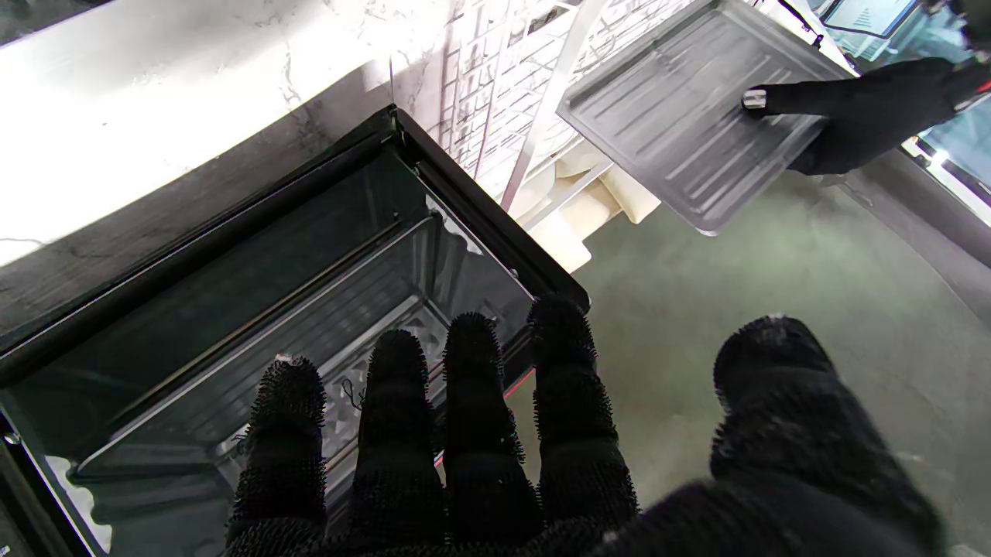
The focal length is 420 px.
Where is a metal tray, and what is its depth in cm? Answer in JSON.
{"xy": [652, 107], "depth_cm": 35.7}
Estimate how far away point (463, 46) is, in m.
0.301
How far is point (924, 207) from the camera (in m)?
1.041
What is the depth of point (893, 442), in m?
0.718
